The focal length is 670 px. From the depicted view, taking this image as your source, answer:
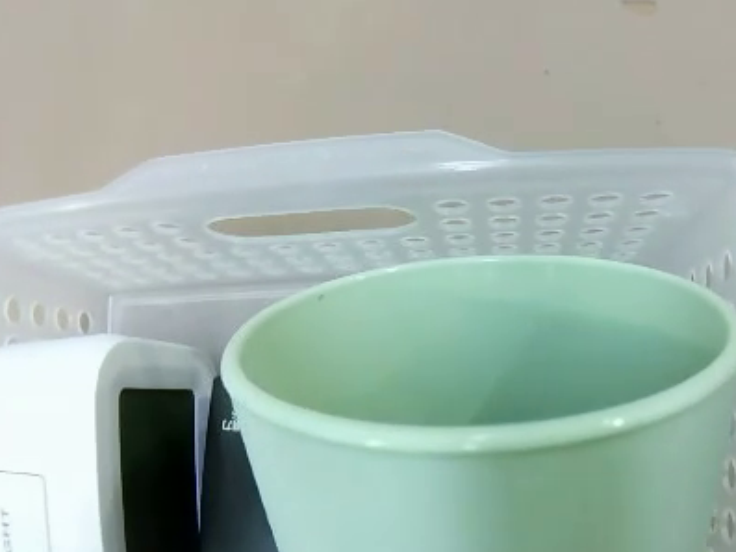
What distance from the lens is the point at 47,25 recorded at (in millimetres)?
280

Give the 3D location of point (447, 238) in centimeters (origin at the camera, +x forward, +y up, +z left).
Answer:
(17.8, 1.0, -2.1)

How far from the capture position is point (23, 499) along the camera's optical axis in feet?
0.521

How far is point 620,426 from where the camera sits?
2.52 inches

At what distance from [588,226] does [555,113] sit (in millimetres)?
71

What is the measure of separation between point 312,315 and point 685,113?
16.7 centimetres

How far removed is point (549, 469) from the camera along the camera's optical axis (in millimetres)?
64

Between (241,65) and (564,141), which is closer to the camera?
(564,141)

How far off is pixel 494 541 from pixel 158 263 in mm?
162

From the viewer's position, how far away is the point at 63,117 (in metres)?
0.266

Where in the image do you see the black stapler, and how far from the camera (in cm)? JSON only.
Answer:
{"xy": [238, 534], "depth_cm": 16.8}

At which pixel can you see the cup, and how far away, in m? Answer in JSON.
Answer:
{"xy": [482, 488], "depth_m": 0.065}

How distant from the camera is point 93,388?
158 millimetres

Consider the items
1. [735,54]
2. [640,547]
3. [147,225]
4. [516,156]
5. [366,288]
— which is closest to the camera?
[640,547]

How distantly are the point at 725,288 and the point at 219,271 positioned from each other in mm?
151

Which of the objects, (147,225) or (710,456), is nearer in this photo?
(710,456)

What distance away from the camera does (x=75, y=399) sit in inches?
6.28

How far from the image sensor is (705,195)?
0.143 meters

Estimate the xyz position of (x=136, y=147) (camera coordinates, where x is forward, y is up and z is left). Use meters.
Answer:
(0.254, 0.052, 0.093)
